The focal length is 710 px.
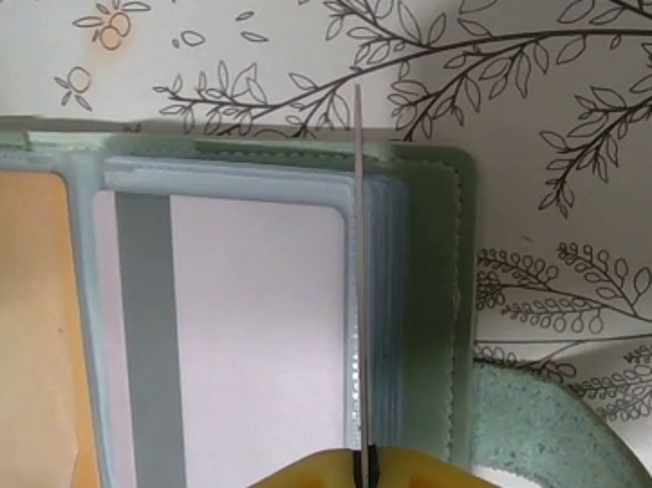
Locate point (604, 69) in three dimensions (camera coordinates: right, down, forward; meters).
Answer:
(0.047, -0.029, 0.115)

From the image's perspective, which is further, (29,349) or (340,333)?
(29,349)

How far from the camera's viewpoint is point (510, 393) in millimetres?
131

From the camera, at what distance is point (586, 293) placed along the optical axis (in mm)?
125

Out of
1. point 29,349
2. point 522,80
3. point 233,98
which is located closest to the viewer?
point 522,80

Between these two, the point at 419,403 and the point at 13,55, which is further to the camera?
the point at 13,55

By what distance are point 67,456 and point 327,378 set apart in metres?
0.080

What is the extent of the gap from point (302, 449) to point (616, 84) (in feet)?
0.308

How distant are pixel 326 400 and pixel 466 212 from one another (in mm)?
47

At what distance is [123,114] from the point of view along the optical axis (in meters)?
0.154

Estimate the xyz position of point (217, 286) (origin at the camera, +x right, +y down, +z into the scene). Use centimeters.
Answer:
(-2.2, 0.9, 14.5)

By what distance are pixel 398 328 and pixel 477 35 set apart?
0.179 feet

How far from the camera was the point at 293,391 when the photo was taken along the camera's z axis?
145 millimetres

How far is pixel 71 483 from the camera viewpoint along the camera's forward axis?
0.600 ft

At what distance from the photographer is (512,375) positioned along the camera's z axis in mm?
131

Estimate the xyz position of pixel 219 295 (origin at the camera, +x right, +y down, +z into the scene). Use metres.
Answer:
(-0.021, 0.010, 0.145)

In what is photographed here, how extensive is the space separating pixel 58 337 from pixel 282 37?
0.088 meters

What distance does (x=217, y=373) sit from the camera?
15.0cm

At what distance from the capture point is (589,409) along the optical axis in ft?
0.424

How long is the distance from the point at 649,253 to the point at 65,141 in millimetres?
124

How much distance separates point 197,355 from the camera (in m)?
0.151

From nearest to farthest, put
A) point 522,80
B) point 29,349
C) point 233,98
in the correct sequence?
point 522,80 → point 233,98 → point 29,349

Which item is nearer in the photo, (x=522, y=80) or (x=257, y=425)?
(x=522, y=80)
